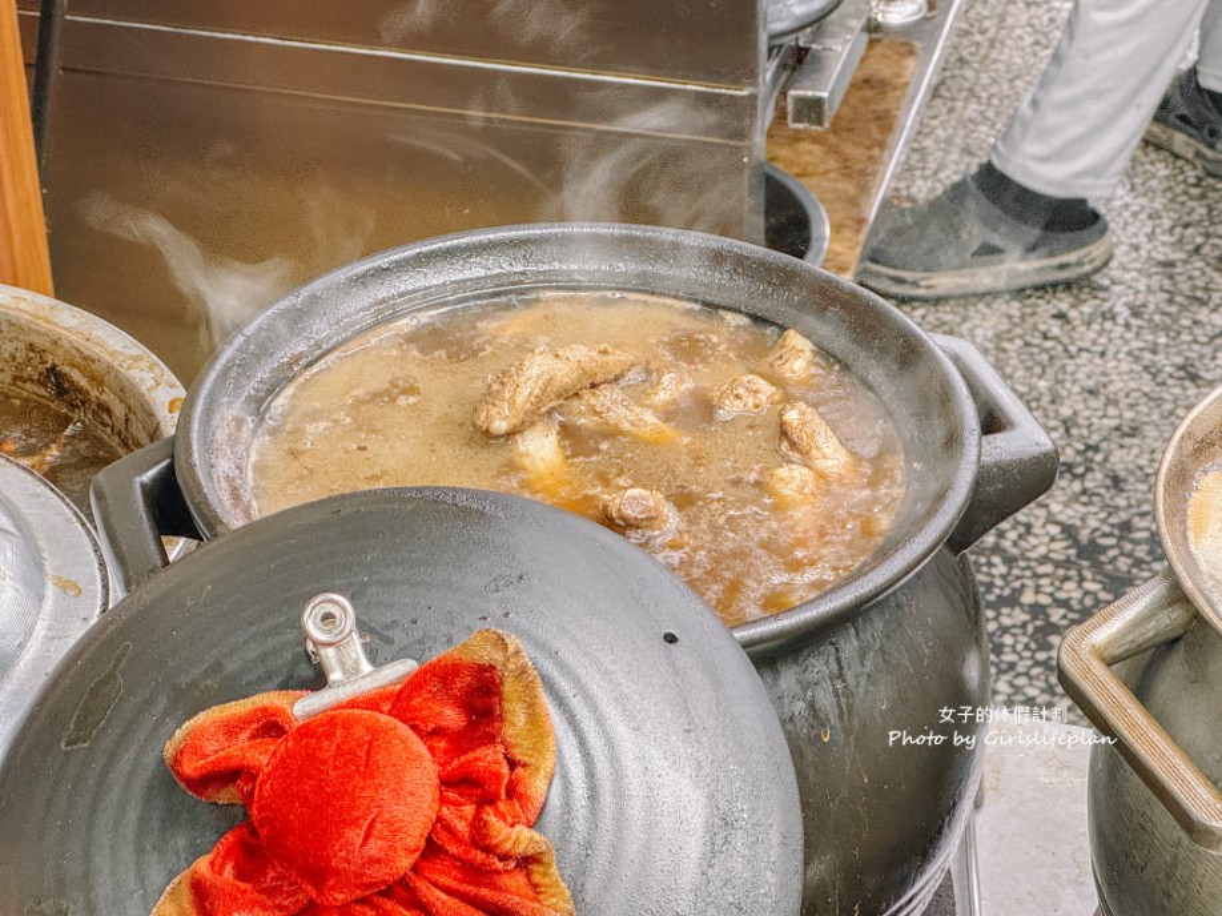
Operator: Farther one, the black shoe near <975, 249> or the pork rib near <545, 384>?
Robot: Farther: the black shoe
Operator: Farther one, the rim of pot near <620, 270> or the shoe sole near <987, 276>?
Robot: Farther: the shoe sole
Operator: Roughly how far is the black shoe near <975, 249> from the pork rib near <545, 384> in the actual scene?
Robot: Best guess: 100cm.
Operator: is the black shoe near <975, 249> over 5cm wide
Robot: yes
